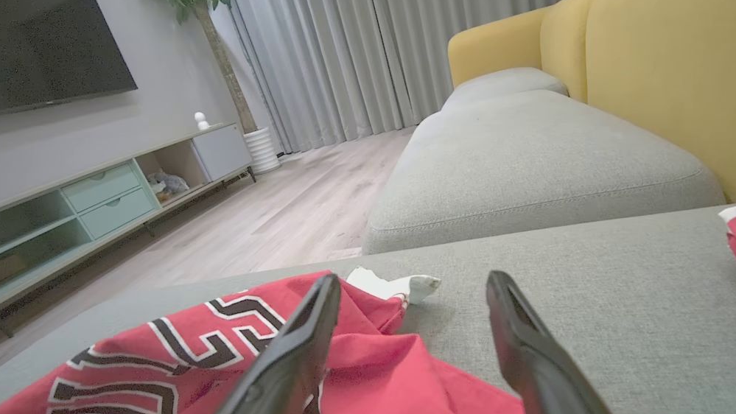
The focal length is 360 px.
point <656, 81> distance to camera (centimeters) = 70.9
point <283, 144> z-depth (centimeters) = 412.2
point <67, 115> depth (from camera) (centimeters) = 231.0
